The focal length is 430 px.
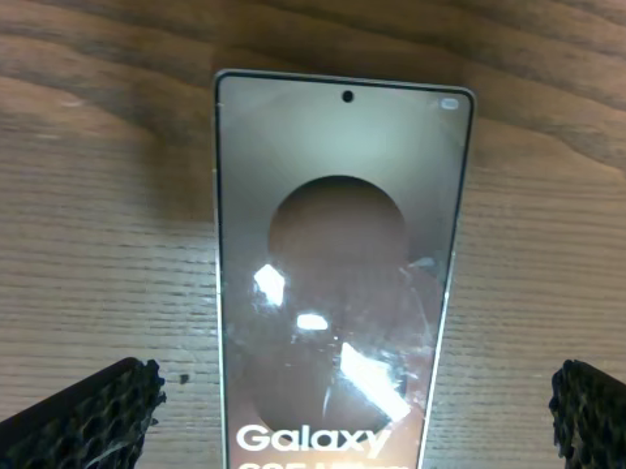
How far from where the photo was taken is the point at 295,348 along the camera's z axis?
0.157 m

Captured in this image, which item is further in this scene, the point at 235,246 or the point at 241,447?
the point at 241,447

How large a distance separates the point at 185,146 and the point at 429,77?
3.18 inches

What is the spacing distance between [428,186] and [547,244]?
0.181 ft

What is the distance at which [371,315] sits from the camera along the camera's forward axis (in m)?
0.153

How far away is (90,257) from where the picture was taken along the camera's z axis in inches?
5.87

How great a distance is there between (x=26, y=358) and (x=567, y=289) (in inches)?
7.98

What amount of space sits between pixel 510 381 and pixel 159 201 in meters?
0.153

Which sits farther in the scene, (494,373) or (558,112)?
(494,373)

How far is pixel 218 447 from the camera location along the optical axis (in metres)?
0.175

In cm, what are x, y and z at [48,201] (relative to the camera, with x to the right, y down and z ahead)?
(-8.4, -1.1, 14.3)

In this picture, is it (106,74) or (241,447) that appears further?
(241,447)

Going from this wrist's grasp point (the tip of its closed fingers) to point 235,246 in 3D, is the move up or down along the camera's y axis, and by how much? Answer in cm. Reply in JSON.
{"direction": "up", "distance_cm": 3.0}

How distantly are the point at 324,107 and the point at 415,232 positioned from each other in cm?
5.1

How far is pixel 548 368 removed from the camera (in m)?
0.168

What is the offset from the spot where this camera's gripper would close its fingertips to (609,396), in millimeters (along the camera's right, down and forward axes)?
(45, -4, -23)

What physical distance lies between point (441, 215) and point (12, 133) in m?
0.137

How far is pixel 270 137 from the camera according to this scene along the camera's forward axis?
0.132m

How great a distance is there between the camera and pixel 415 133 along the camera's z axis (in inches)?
5.18

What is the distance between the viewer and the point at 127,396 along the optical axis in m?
0.092

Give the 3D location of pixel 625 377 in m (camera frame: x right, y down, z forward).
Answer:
(0.136, 0.063, 0.171)

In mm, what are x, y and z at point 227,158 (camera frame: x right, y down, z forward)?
(-26, -24, 135)

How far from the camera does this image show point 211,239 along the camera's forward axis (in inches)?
5.84

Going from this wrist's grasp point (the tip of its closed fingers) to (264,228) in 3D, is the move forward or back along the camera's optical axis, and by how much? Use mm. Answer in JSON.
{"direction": "forward", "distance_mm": 49}

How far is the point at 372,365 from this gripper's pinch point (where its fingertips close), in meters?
0.067
